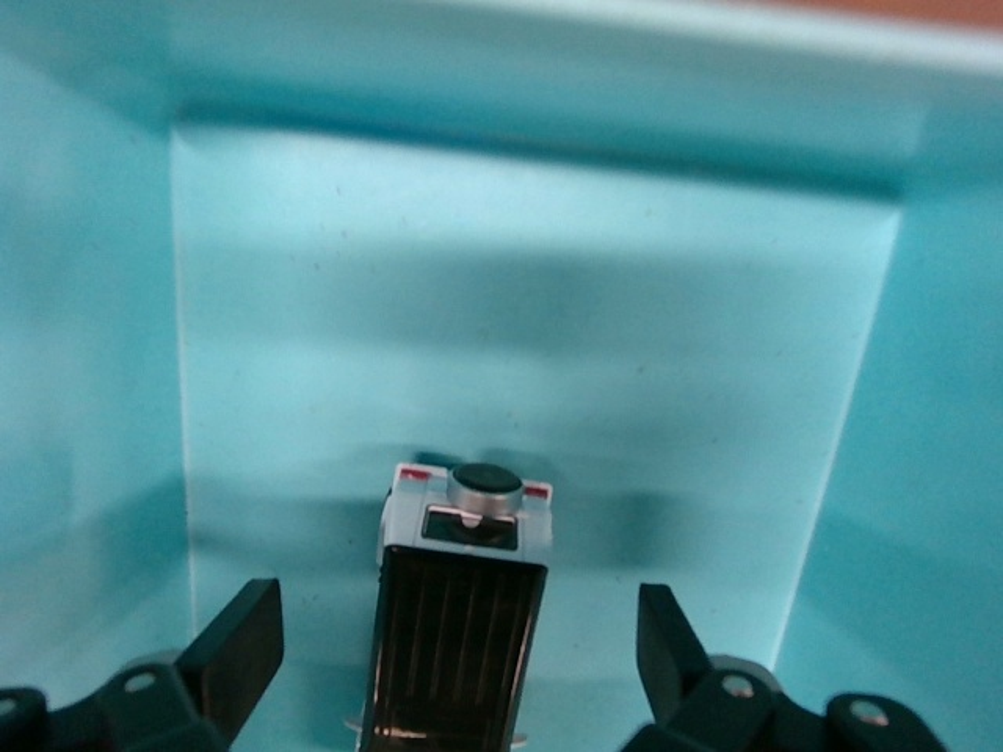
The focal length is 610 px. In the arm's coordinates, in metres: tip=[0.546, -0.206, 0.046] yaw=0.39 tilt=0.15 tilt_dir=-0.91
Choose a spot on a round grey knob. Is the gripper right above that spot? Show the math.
Round grey knob: pixel (481, 489)
Going straight down, the gripper lands at: (465, 599)
Error right in the picture ≈ 0.005 m
Error up in the picture ≈ 0.025 m
Picture right, in the arm's axes = (cos(yaw), sin(yaw)) = (cos(0.39), sin(0.39)) = (0.925, 0.380)
Picture up, in the arm's axes = (-sin(yaw), cos(yaw)) = (-0.380, 0.925)
Move = error right × picture right + error up × picture up = 0.005 × (0.925, 0.380) + 0.025 × (-0.380, 0.925) = (-0.005, 0.025) m
Goal = tip + move = (0.546, -0.206) + (-0.005, 0.025) = (0.541, -0.181) m
Length of the move = √((-0.005)² + 0.025²) = 0.025 m
Lined up (within 0.02 m)? 0.025 ≥ 0.02, so no
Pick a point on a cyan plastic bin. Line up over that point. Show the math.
Cyan plastic bin: pixel (655, 257)
Going straight down, the gripper lands at: (465, 599)
Error right in the picture ≈ 0.061 m
Error up in the picture ≈ 0.087 m
Picture right, in the arm's axes = (cos(yaw), sin(yaw)) = (cos(0.39), sin(0.39)) = (0.925, 0.380)
Picture up, in the arm's axes = (-sin(yaw), cos(yaw)) = (-0.380, 0.925)
Move = error right × picture right + error up × picture up = 0.061 × (0.925, 0.380) + 0.087 × (-0.380, 0.925) = (0.023, 0.104) m
Goal = tip + move = (0.546, -0.206) + (0.023, 0.104) = (0.569, -0.102) m
Length of the move = √(0.023² + 0.104²) = 0.107 m
Lined up to begin with (within 0.02 m)? 0.107 ≥ 0.02, so no
